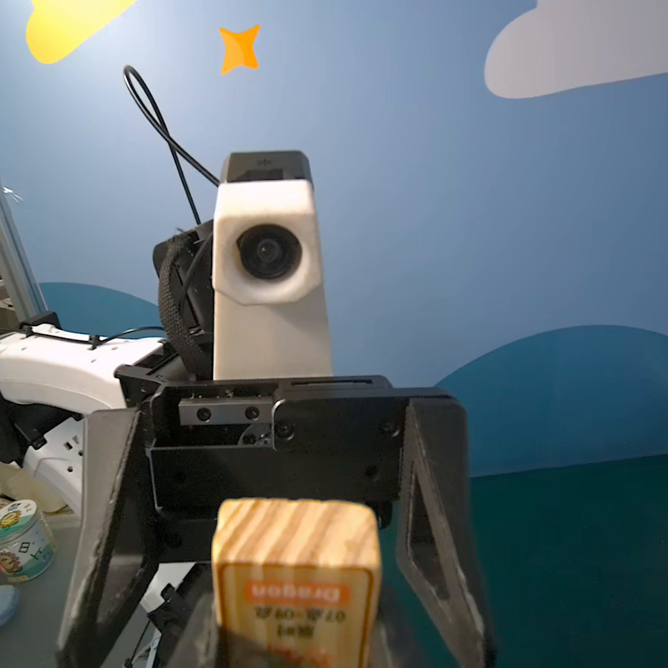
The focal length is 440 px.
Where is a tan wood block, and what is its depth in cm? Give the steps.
Position in the image: (295, 552)
Edge pixels: (221, 628), (370, 633)
Span in pixels = sqrt((370 - 221)**2 + (633 - 628)**2) = 149 px
Actual span ~ 2.6 cm
Depth = focal length * actual span / span in pixels = 440 * 2.6 / 149 = 7.7 cm
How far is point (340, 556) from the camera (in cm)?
7.3
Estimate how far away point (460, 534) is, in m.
0.124
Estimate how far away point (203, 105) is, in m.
0.584
